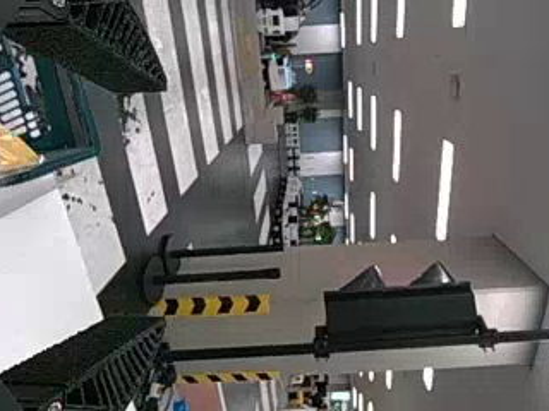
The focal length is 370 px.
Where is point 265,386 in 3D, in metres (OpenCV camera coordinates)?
(-0.161, 3.456, 7.122)

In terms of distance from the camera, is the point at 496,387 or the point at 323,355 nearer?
the point at 323,355

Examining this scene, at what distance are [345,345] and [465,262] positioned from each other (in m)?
1.54

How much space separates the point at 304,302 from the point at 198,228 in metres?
1.55

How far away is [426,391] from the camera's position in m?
5.16

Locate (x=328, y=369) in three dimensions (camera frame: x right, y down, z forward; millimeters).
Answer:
(396, 1187, 2665)

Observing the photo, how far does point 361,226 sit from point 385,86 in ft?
15.66

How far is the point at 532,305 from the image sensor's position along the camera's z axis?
7.822ft

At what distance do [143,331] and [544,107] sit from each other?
112.83 inches

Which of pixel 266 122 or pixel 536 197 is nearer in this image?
pixel 536 197

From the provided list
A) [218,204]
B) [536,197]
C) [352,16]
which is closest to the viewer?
[536,197]

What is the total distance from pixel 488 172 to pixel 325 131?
1167.7 cm

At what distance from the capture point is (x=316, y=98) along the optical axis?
44.698 ft

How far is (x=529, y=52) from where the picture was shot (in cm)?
242.1

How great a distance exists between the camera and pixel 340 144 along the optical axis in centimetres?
1460.3

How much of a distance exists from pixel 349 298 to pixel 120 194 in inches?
57.47

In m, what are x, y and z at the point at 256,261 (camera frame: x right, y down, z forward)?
(-0.138, 0.459, 3.091)

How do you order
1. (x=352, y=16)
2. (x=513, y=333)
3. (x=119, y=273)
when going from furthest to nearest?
(x=352, y=16) → (x=119, y=273) → (x=513, y=333)

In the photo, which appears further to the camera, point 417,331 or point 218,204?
point 218,204

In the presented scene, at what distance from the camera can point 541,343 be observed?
2446 millimetres

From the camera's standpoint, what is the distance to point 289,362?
2.68 metres

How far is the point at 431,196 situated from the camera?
15.293ft

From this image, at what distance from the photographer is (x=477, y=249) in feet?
9.51
